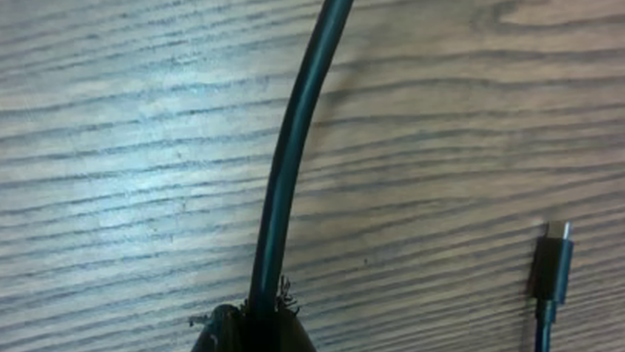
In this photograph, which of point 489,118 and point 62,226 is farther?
point 489,118

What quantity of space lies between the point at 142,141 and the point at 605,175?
0.569 ft

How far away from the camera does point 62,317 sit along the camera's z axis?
17.2 centimetres

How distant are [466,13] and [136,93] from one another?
0.126m

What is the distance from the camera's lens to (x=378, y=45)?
0.186m

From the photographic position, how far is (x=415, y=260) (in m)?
0.189

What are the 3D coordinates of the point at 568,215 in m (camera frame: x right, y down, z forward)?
(0.095, 0.014, 0.197)

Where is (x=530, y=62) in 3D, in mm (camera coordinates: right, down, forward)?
(82, -43, 194)

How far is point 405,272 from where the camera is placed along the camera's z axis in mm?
189

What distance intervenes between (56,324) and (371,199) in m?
0.121

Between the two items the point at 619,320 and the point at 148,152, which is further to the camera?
the point at 619,320

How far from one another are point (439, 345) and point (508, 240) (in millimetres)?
46

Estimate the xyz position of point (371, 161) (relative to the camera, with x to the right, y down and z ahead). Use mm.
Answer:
(21, -6, 186)

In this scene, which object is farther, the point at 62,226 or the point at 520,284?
the point at 520,284

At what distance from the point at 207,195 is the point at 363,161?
5.8cm

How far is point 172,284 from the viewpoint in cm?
17.7

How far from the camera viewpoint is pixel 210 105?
178mm

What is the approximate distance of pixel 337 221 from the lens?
185 millimetres

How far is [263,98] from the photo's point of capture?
181 mm

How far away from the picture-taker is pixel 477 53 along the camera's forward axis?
0.628ft

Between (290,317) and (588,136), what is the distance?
15.9cm
